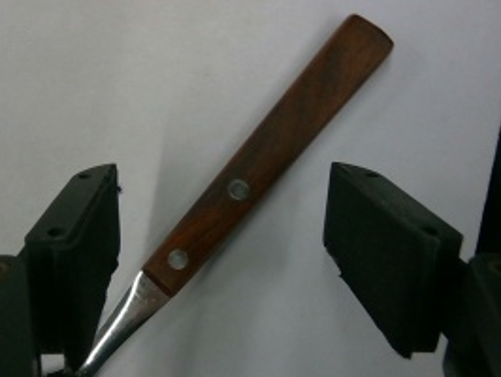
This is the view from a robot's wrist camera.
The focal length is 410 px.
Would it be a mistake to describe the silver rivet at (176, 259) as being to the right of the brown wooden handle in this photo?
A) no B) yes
B
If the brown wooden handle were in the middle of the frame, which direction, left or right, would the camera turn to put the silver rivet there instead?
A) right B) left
B
